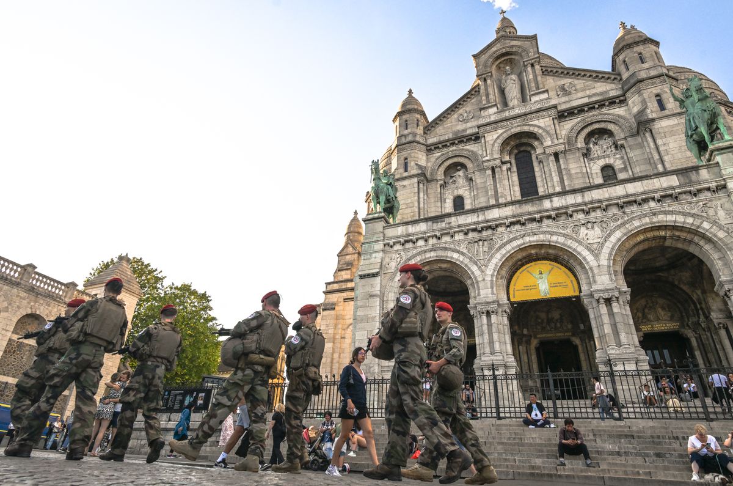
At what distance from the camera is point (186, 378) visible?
2758cm

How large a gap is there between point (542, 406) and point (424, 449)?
763 cm

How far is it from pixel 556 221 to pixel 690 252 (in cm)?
504

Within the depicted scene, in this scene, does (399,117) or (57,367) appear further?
(399,117)

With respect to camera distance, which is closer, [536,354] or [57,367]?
[57,367]

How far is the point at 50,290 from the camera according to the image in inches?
790

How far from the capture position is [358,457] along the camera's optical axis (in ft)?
29.2

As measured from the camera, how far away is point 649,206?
14.2m

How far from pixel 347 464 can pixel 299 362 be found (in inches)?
136

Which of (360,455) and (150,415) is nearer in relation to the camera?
(150,415)

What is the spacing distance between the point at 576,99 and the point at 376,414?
64.9 ft

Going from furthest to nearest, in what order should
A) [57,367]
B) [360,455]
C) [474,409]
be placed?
[474,409]
[360,455]
[57,367]

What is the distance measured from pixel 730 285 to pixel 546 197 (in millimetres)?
6120

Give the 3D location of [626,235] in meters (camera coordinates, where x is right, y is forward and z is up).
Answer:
(8.90, 14.05, 0.25)

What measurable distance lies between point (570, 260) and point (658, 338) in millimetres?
6522

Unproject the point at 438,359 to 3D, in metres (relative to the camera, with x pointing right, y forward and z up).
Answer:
(1.03, 5.88, -1.66)

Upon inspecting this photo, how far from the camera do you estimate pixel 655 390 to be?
1079cm

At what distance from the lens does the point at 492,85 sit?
992 inches

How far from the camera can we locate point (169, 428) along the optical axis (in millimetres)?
12445

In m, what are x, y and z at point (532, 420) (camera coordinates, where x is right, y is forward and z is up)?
(4.08, 10.10, -4.37)

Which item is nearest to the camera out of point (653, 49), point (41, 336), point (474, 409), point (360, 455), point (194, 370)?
point (41, 336)

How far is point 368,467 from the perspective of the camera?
835 centimetres

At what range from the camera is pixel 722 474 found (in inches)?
269
